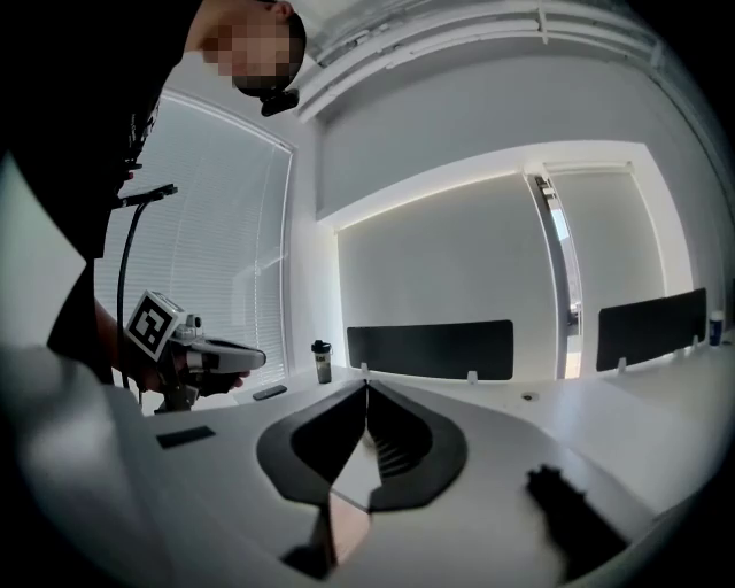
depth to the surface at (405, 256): 1031 mm.
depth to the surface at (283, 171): 1089 mm.
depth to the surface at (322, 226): 1305 mm.
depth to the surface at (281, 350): 920 mm.
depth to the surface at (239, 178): 812 mm.
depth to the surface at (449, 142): 771 mm.
